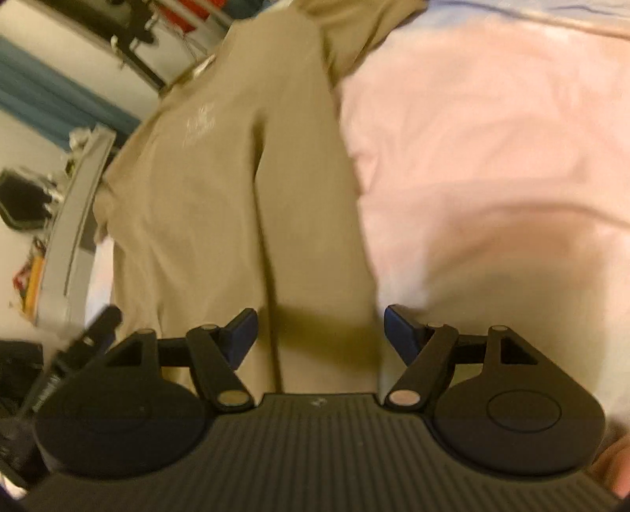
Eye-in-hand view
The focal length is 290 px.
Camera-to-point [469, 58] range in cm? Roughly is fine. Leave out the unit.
17
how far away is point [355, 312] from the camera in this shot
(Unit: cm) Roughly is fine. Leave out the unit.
15
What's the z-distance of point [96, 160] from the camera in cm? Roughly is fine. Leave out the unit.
126
